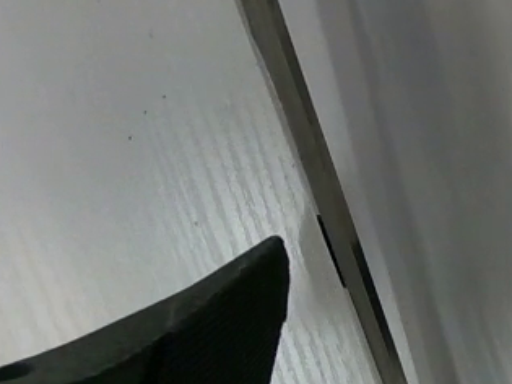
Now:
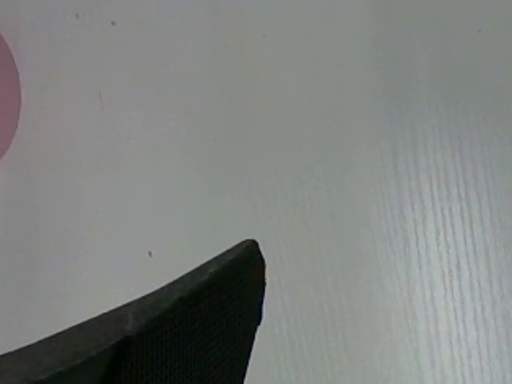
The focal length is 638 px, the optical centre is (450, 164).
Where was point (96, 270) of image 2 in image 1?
out of view
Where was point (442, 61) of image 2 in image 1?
[132, 278]
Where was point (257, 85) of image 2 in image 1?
out of view
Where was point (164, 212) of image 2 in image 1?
out of view
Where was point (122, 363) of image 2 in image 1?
on the gripper
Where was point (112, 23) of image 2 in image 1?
out of view
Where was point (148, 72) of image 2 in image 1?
out of view
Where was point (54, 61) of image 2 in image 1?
out of view
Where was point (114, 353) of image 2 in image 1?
on the gripper
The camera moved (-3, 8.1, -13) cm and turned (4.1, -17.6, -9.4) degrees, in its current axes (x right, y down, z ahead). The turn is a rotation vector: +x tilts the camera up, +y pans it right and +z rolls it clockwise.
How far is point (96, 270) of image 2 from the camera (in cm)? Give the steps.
Same point in image 1: out of view, so can't triangulate
Estimated depth ≈ 38.5 cm
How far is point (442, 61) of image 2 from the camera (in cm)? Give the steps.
Same point in image 1: (132, 278)
Lens distortion: small
Without the rotation = (132, 278) rotated by (-4.1, 17.6, 9.4) degrees = (331, 278)
Disparity in y = 278 − 61 = 217 px
Pixels from centre = 278 − 164 = 114 px
Depth = (focal length × move down − pixels from centre × move ahead) ÷ disparity = (638 × 8.1 − 114 × (-13)) ÷ 217 = (5167.8 − (-1482)) ÷ 217 = 6649.8 ÷ 217 = 30.6 cm
